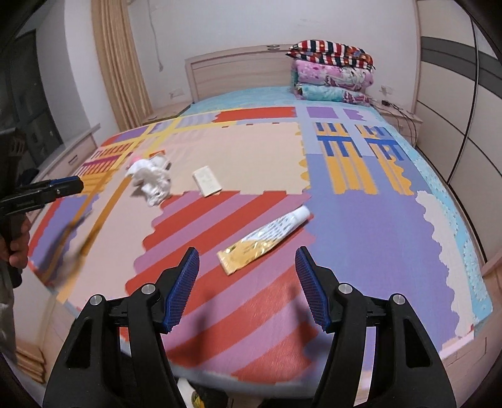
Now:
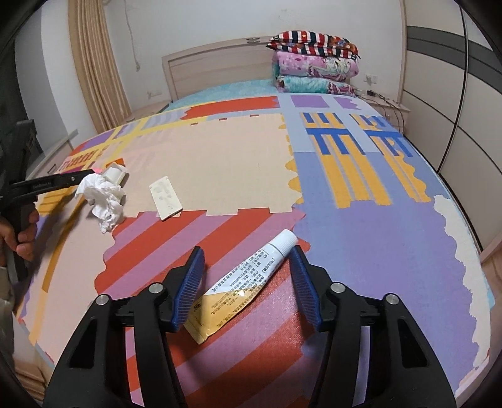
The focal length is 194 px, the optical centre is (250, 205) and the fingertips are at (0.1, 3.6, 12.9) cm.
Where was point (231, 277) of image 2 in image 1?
[259, 232]
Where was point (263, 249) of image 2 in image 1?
[282, 214]
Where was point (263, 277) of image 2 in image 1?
[282, 233]
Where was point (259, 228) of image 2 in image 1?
[278, 203]
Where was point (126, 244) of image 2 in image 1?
[174, 213]
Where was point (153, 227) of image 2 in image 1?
[197, 202]
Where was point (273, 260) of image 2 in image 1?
[291, 223]
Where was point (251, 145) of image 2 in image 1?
[273, 146]
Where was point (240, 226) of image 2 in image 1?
[264, 202]
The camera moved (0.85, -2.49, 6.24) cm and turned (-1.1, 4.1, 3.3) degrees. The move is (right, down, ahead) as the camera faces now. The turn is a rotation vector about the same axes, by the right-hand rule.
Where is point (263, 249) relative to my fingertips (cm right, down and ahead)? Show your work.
Same point in image 1: (282, 214)
Lens distortion: small
Without the rotation = (282, 214) rotated by (1.1, -4.1, -3.3) degrees = (268, 209)
Shift in y = 209 - 249 = -40 px
Pixels from centre = 209 - 205 = 4 px
Depth = (focal length * move down - pixels from centre * move ahead) / shift = (194 * (-2.49) - 4 * 6.24) / (-40) = (-483.06 - 24.96) / (-40) = -508.02 / (-40) = 12.7 cm
Right of the camera = (x - centre x) * depth / focal length = (263 - 250) * 12.7 / 194 = 0.9 cm
Down from the camera = (y - centre y) * depth / focal length = (249 - 205) * 12.7 / 194 = 2.9 cm
From the fingertips = (right, down, depth) - fingertips = (0.9, 2.9, 12.7) - (0.1, 3.6, 12.9) = (0.8, -0.7, -0.2) cm
Would closing now pinch that exact spot? yes
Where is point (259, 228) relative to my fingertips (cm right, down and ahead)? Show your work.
Same point in image 1: (278, 203)
Lens distortion: small
Without the rotation = (278, 203) rotated by (1.1, -4.1, -3.3) degrees = (264, 198)
Shift in y = 198 - 228 = -30 px
Pixels from centre = 198 - 205 = -7 px
Depth = (focal length * move down - pixels from centre * move ahead) / shift = (194 * (-2.49) - (-7) * 6.24) / (-30) = (-483.06 - (-43.68)) / (-30) = -439.38 / (-30) = 14.6 cm
Right of the camera = (x - centre x) * depth / focal length = (259 - 250) * 14.6 / 194 = 0.7 cm
Down from the camera = (y - centre y) * depth / focal length = (228 - 205) * 14.6 / 194 = 1.7 cm
From the fingertips = (right, down, depth) - fingertips = (0.7, 1.7, 14.6) - (0.1, 3.6, 12.9) = (0.6, -1.9, 1.7) cm
Would closing now pinch that exact spot? no
